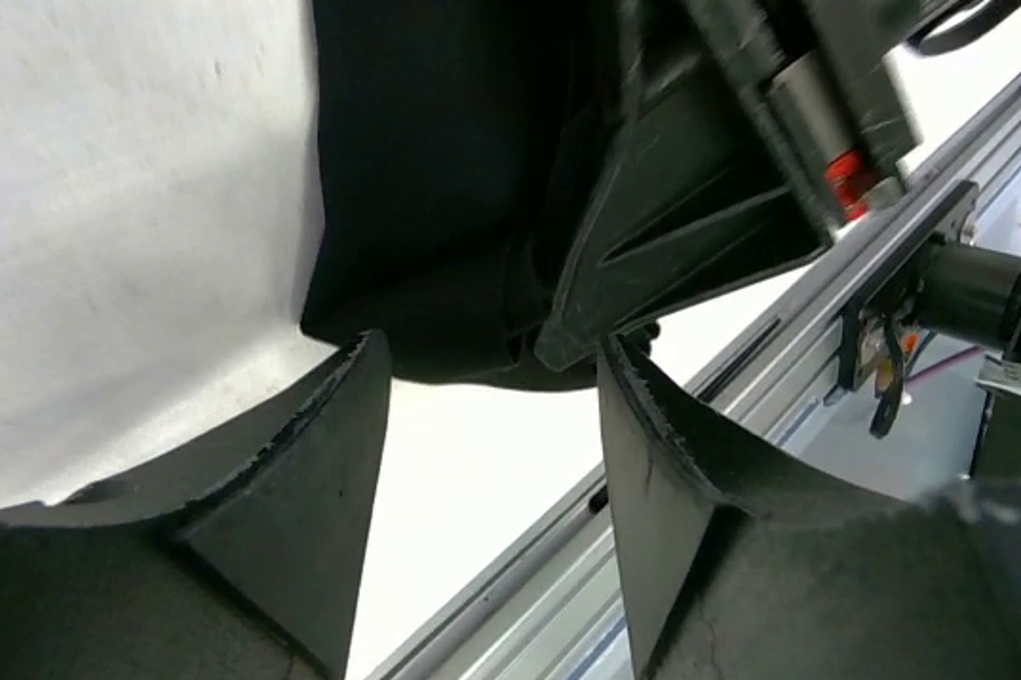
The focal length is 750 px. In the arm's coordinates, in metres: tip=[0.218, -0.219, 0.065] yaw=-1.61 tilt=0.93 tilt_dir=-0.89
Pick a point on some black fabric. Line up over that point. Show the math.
Black fabric: at (442, 42)
Spot straight below the gripper: (374, 290)
Error right in the image: about 0.022 m
Error up in the image: about 0.056 m
Image right, in the arm's axes = (cos(yaw), sin(yaw)) = (cos(-1.61), sin(-1.61)) = (-0.039, -0.999)
Image up, in the arm's axes = (-sin(yaw), cos(yaw)) = (0.999, -0.039)
Move = error right * image right + error up * image up = 0.022 * (-0.039, -0.999) + 0.056 * (0.999, -0.039) = (0.055, -0.024) m
Target = tip + move = (0.218, -0.219) + (0.055, -0.024) = (0.273, -0.243) m
Length of the move = sqrt(0.055^2 + (-0.024)^2) = 0.060 m
Lined up already (within 0.02 m)? 0.060 >= 0.02, so no
